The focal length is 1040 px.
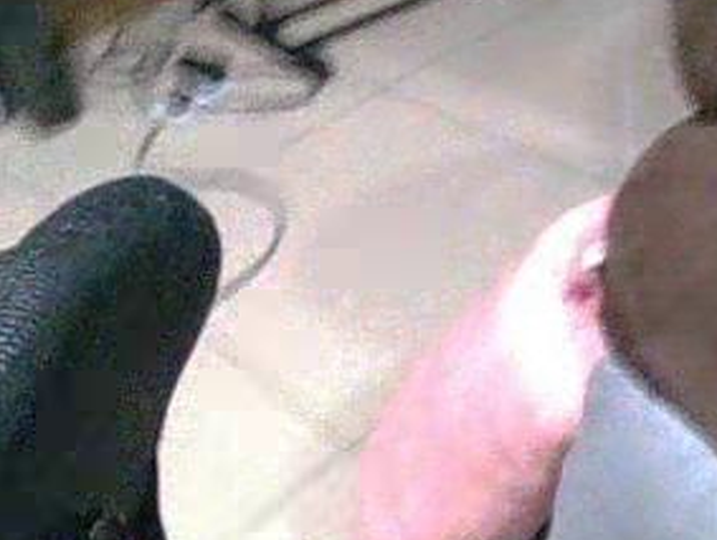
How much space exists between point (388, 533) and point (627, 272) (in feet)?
1.131

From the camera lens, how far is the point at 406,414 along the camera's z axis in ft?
3.238

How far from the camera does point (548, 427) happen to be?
778 mm

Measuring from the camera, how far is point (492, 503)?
2.780ft

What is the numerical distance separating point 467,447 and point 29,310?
80.7 cm

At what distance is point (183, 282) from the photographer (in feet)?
0.326

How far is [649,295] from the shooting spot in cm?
73.4

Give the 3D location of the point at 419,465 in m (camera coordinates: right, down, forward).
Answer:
(0.054, 0.169, 0.924)

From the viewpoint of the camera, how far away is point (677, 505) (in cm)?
60.1

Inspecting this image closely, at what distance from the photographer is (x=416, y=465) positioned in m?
0.929

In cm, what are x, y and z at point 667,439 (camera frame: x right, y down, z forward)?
(19.2, 10.5, 63.9)

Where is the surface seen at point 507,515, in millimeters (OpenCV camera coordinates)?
(121, 196, 844)

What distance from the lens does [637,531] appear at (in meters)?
0.610

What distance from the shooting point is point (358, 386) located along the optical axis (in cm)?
124.0
